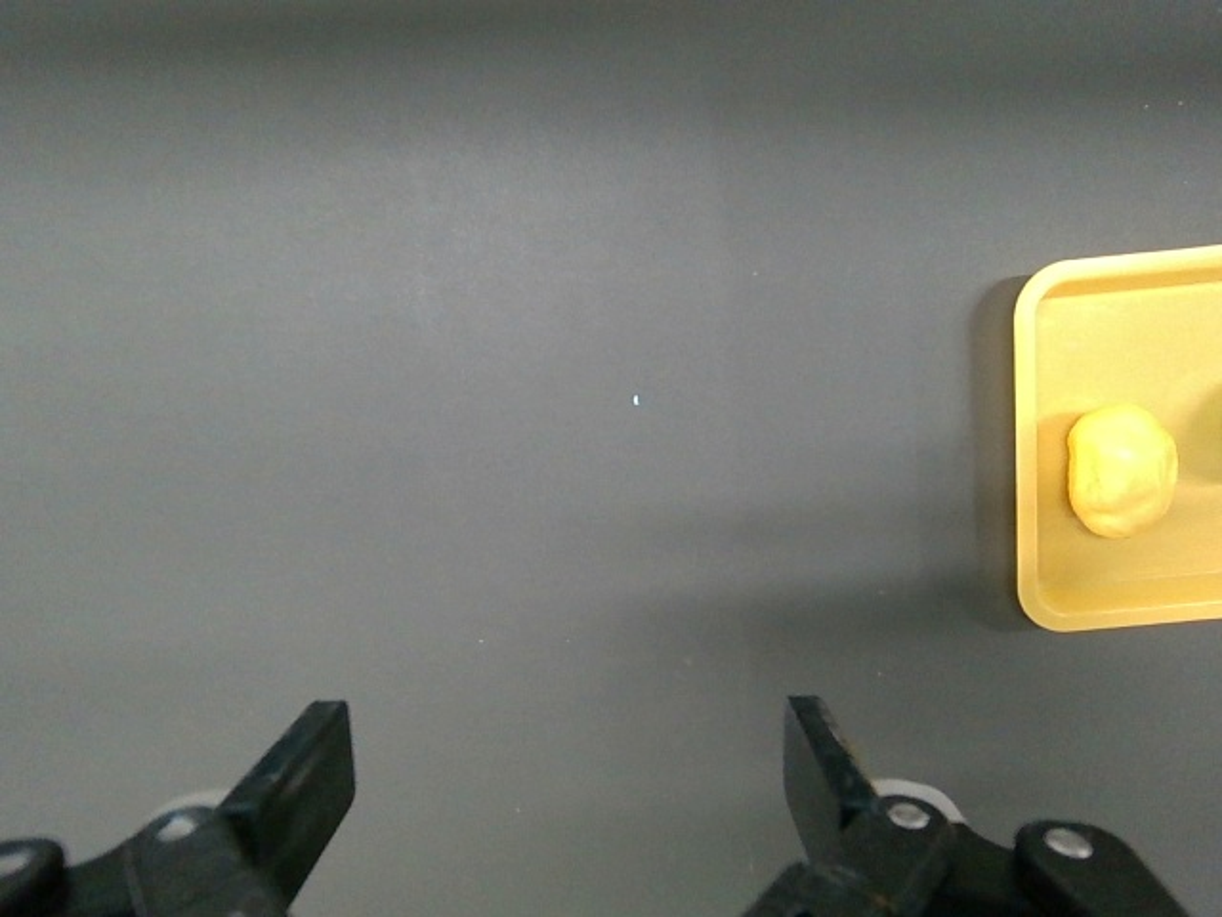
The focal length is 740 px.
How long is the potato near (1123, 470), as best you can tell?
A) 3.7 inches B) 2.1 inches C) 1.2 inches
A
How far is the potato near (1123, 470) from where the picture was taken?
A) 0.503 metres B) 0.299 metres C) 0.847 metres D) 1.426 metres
A
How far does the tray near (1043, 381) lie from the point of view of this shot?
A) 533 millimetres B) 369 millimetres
A
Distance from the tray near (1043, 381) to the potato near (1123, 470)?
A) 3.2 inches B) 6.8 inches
A
